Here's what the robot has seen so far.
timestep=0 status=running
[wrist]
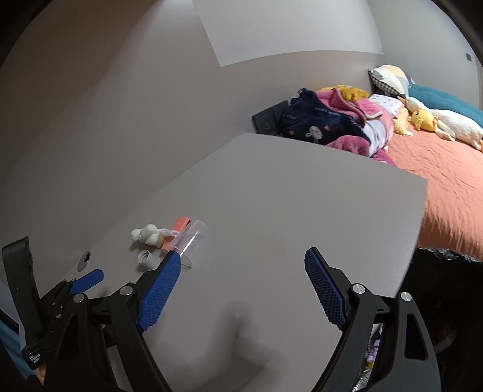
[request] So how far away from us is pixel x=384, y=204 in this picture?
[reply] 20.0 cm.
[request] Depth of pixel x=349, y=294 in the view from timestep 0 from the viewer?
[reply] 7.0 cm.
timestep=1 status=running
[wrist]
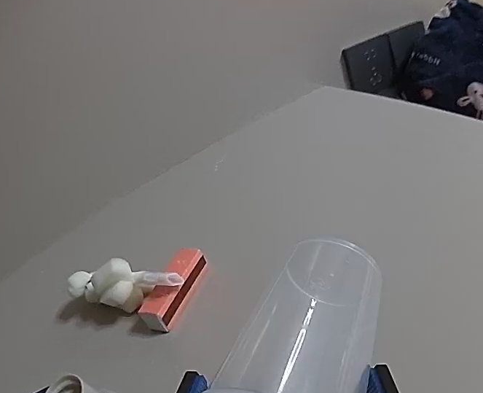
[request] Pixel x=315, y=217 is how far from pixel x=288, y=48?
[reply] 29.4 cm.
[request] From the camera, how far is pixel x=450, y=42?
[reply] 55.7 cm.
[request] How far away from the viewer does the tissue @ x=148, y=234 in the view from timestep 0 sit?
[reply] 25.9 cm.
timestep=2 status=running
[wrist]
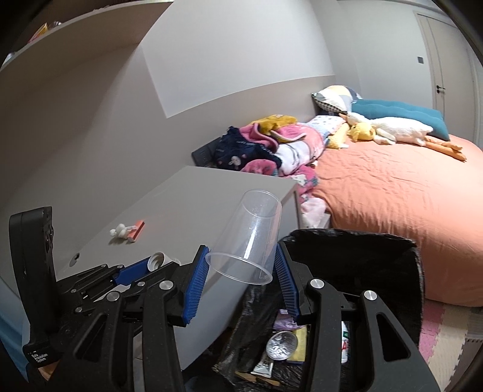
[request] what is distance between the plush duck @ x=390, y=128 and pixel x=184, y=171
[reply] 143.1 cm.
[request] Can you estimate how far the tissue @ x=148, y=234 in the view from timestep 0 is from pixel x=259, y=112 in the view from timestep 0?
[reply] 48.3 cm.
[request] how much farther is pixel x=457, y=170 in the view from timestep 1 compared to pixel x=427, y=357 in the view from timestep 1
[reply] 12.9 cm.
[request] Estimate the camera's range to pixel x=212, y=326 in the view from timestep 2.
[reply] 31.0 cm.
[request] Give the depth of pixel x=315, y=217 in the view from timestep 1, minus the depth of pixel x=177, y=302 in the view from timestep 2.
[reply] 28.6 cm.
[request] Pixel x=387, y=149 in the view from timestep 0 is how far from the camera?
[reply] 65.7 cm.
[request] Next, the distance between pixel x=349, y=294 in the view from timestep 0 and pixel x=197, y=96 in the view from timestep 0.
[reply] 49.3 cm.
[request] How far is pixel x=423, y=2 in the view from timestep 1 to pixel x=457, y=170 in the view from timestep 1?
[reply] 43.6 cm.
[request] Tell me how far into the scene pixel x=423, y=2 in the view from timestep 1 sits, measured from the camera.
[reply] 64.0 cm.
